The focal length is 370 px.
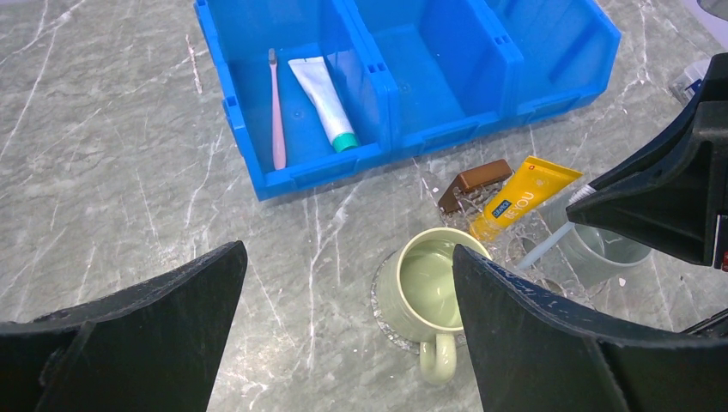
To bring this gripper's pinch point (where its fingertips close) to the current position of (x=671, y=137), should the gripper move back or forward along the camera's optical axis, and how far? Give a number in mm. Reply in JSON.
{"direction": "forward", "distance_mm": 48}

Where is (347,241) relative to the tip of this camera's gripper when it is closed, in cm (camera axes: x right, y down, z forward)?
(-1.2, 2.0, 27.0)

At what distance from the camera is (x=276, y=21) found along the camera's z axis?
0.477 meters

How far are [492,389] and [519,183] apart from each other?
24.5 centimetres

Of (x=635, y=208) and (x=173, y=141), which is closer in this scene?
(x=635, y=208)

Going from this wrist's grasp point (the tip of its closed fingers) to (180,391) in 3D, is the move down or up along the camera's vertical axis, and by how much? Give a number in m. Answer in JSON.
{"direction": "down", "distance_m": 0.032}

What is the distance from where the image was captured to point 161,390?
0.089 meters

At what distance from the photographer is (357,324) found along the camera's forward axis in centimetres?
38.6

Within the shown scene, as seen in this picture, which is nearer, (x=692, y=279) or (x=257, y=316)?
(x=257, y=316)

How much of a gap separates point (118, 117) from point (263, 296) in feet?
0.954

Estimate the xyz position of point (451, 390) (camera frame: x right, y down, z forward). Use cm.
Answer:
(8.9, 18.3, 37.1)

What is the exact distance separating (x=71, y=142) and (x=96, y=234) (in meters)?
0.127

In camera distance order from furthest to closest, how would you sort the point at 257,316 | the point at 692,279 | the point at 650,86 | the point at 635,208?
the point at 650,86, the point at 692,279, the point at 257,316, the point at 635,208

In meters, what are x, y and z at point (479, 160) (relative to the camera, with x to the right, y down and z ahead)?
(0.151, -0.061, 0.479)

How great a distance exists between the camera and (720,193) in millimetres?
170

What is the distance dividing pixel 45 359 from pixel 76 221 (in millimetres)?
431

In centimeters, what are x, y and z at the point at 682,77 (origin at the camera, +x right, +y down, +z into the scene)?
(49.7, -20.3, 57.0)

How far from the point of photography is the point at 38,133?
0.433 metres

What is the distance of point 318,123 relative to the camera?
46.9cm

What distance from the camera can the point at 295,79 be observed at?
494 mm

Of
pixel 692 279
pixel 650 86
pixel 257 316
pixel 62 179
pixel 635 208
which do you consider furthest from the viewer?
pixel 650 86

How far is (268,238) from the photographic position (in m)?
0.412

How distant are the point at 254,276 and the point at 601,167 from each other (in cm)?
46.5

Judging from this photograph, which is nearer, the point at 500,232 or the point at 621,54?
the point at 500,232

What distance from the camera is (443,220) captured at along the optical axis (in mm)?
442

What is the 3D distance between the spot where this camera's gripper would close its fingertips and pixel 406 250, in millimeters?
184

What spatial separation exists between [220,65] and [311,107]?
0.460 ft
